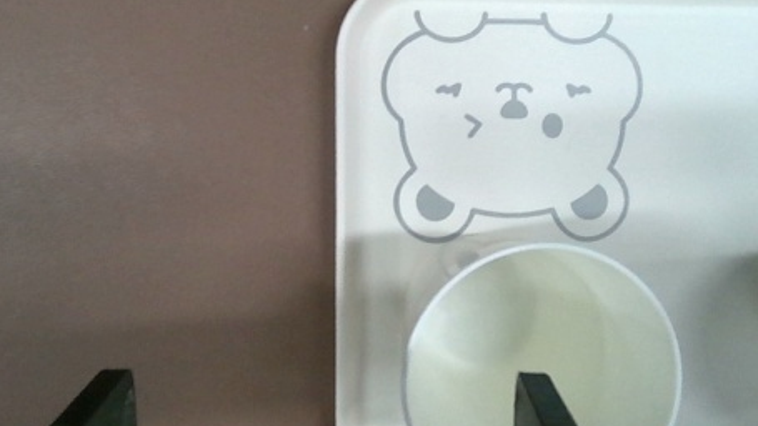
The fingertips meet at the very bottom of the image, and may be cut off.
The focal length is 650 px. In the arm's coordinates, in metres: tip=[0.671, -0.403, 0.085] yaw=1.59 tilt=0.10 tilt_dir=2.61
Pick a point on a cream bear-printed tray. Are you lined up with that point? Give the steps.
Cream bear-printed tray: at (690, 127)
Spot straight below the gripper: (327, 321)
Gap right in the image ≈ 0.146 m
Gap up in the image ≈ 0.074 m
Image right, in the arm's axes = (cos(yaw), sin(yaw)) = (cos(1.59), sin(1.59)) = (-0.019, 1.000)
Image up, in the arm's axes = (-sin(yaw), cos(yaw)) = (-1.000, -0.019)
Move = gap right · image right + gap up · image up = 0.146 · (-0.019, 1.000) + 0.074 · (-1.000, -0.019) = (-0.077, 0.145) m
Target = tip + move = (0.671, -0.403) + (-0.077, 0.145) = (0.594, -0.258) m
Distance to move = √((-0.077)² + 0.145²) = 0.164 m
Lined up (within 0.02 m)? 0.164 ≥ 0.02, so no
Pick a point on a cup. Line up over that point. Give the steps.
Cup: at (498, 313)
Spot straight below the gripper: (327, 321)
Gap right in the image ≈ 0.067 m
Gap up in the image ≈ 0.003 m
Image right, in the arm's axes = (cos(yaw), sin(yaw)) = (cos(1.59), sin(1.59)) = (-0.019, 1.000)
Image up, in the arm's axes = (-sin(yaw), cos(yaw)) = (-1.000, -0.019)
Move = gap right · image right + gap up · image up = 0.067 · (-0.019, 1.000) + 0.003 · (-1.000, -0.019) = (-0.004, 0.067) m
Target = tip + move = (0.671, -0.403) + (-0.004, 0.067) = (0.667, -0.336) m
Distance to move = √((-0.004)² + 0.067²) = 0.067 m
Lined up to begin with (within 0.02 m)? 0.067 ≥ 0.02, so no
